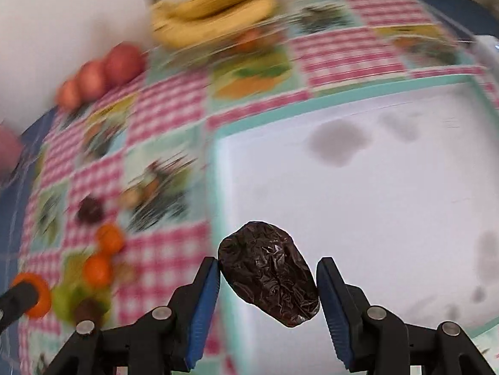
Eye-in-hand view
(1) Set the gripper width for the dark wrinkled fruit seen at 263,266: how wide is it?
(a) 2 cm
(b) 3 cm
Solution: b
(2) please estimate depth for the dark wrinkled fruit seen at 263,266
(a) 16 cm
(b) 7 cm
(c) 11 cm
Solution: c
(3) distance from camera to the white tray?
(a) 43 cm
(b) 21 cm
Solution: b
